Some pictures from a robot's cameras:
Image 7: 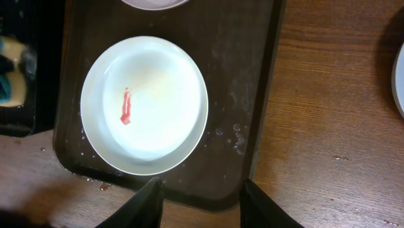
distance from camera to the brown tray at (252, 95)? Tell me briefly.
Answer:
The camera is 26.9cm from the brown tray at (252, 95).
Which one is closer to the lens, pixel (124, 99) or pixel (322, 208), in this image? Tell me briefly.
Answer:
Going with pixel (322, 208).
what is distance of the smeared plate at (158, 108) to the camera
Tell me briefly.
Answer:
29.5cm or so.
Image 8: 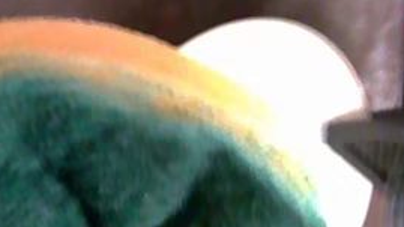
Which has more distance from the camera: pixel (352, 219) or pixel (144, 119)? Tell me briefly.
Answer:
My answer is pixel (352, 219).
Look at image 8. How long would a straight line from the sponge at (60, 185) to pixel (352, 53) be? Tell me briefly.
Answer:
26.9cm
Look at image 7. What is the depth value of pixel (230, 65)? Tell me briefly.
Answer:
Close to 27.5cm.
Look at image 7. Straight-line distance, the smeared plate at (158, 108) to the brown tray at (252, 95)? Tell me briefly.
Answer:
13.3cm
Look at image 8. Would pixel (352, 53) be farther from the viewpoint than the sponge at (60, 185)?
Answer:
Yes
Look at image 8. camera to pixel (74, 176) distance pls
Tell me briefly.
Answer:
Approximately 9.2cm.
